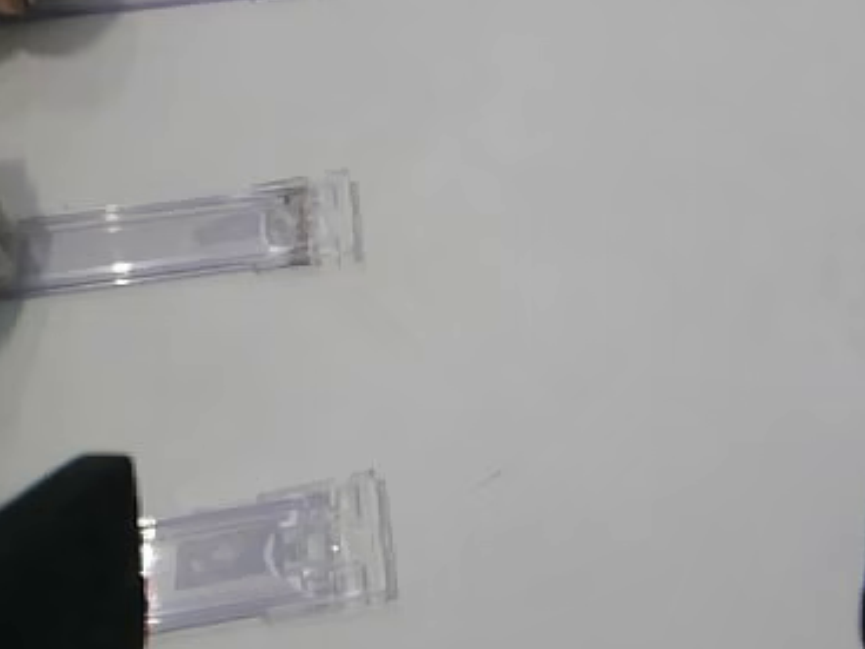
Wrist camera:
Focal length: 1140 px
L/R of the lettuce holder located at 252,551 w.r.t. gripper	left
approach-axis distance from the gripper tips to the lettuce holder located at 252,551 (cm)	18.5
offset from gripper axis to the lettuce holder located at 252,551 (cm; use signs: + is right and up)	[-7.4, -12.9]
